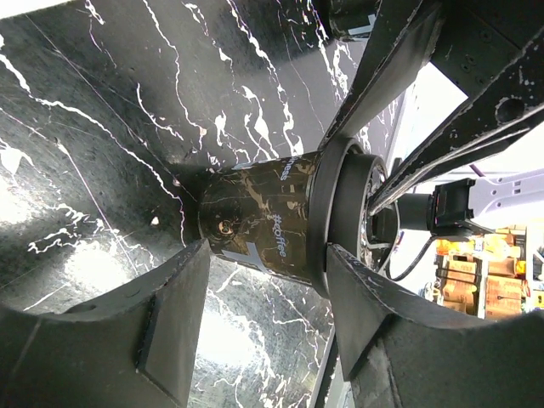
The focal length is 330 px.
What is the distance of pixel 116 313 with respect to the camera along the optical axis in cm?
6.7

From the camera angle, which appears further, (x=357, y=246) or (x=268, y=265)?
(x=268, y=265)

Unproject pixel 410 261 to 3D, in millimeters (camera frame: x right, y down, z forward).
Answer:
(299, 119, 722)

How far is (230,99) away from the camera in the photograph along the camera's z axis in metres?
0.237

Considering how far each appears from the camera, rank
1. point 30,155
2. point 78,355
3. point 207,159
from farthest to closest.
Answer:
point 207,159 > point 30,155 > point 78,355

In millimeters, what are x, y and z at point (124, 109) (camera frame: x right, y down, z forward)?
(-77, -51, 171)

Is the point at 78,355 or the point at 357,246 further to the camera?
the point at 357,246

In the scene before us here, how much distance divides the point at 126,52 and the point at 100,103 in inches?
1.26

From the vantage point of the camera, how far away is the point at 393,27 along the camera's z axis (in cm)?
13.3

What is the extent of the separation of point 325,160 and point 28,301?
0.470 feet

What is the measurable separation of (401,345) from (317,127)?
0.305 metres

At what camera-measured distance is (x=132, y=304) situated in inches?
2.96

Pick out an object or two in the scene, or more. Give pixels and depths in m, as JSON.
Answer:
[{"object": "takeout coffee", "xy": [259, 221], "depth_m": 0.167}]

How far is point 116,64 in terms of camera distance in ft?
0.545

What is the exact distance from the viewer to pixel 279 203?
0.523 ft

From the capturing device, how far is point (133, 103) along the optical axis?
175 millimetres

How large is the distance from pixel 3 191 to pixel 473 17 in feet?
0.668

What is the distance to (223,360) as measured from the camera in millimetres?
243
